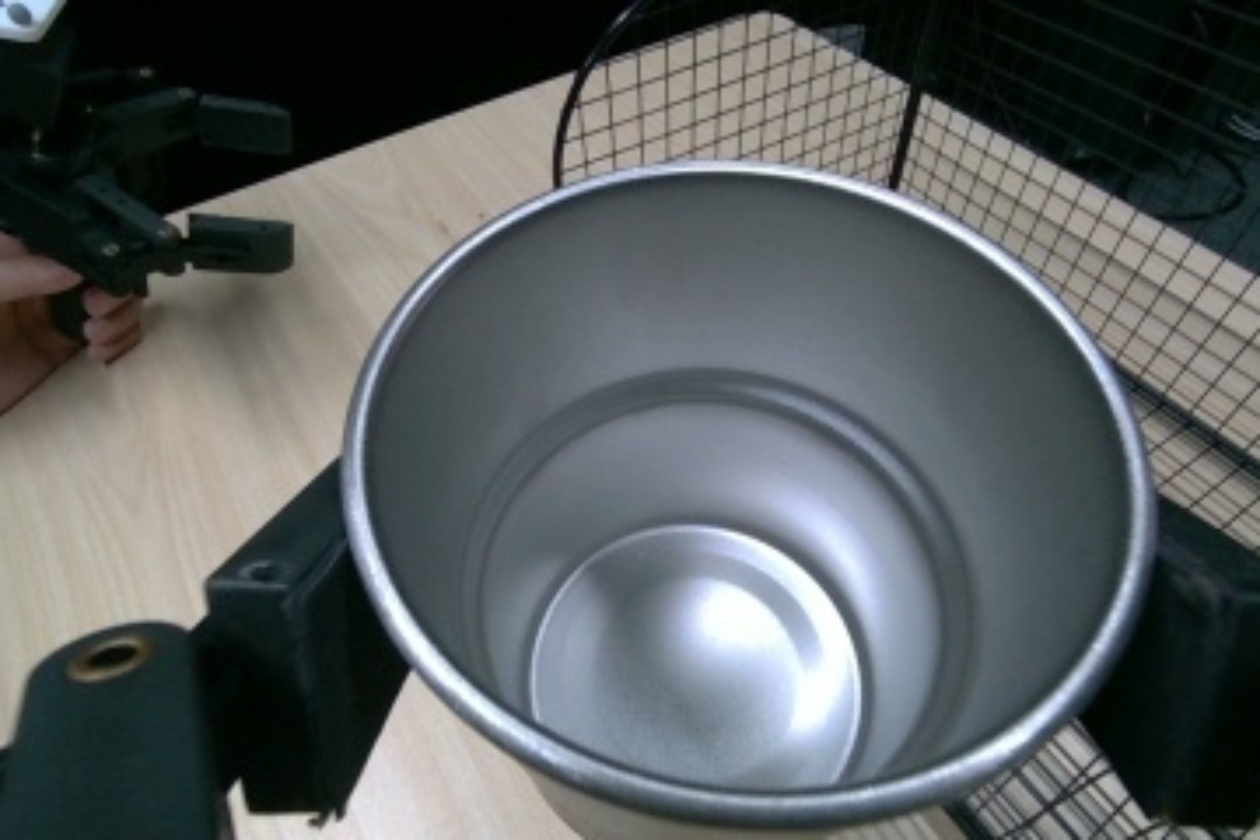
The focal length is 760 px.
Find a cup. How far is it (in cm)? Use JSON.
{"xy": [740, 509], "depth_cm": 12.8}
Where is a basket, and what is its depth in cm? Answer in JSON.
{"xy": [1230, 299], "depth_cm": 38.4}
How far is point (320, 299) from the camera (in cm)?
41.7
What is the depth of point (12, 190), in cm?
29.1
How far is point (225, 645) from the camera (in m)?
0.062
